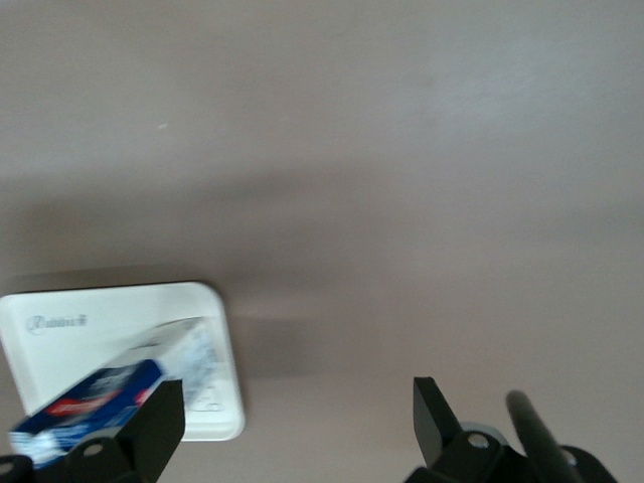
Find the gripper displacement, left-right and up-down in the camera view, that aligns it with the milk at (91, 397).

0.183 m left; 0.087 m down.

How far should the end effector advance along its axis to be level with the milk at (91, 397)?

0.151 m.

